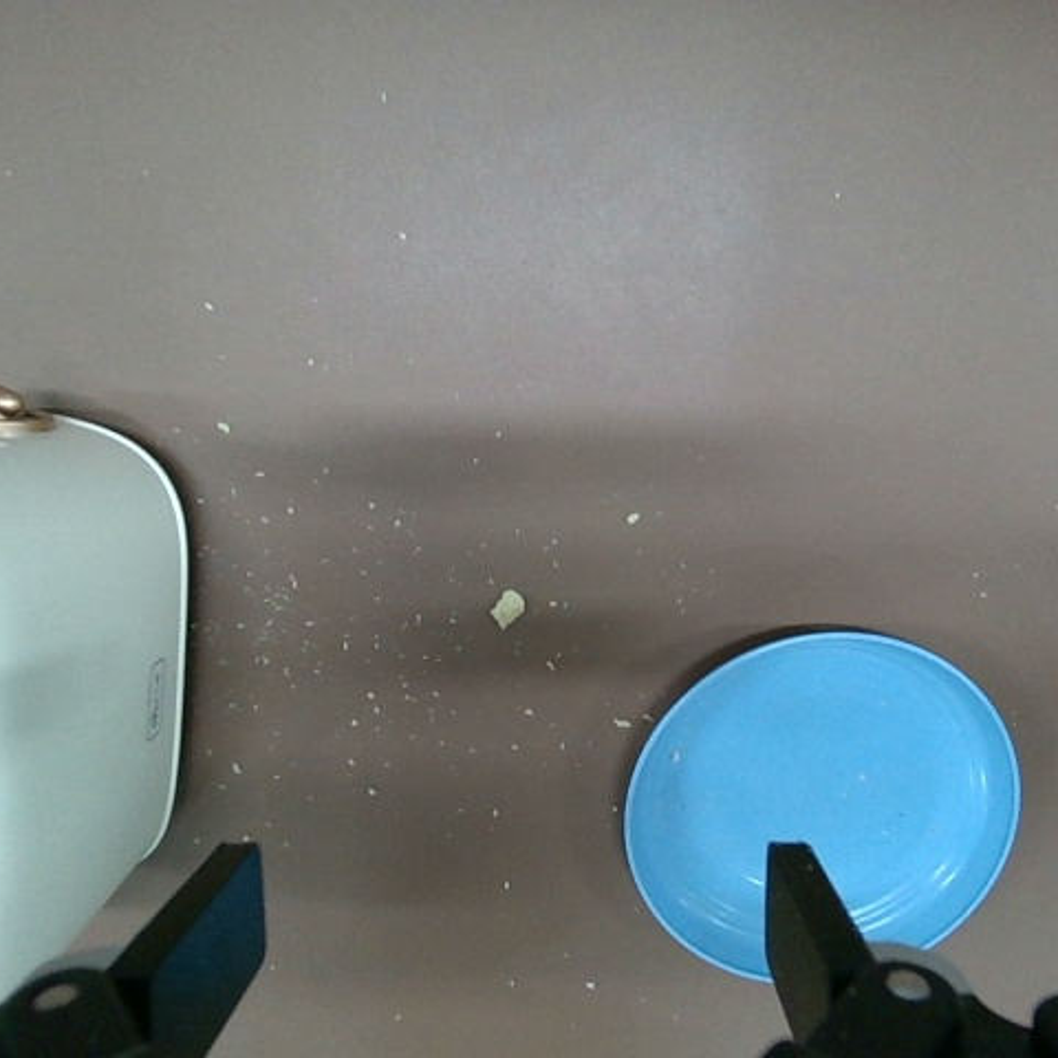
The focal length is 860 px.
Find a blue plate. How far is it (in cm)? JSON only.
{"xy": [845, 743], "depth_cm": 43.4}
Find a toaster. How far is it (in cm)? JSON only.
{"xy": [23, 534], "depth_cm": 28.7}
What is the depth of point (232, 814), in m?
0.444
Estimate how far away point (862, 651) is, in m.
0.417
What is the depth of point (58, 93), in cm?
36.0
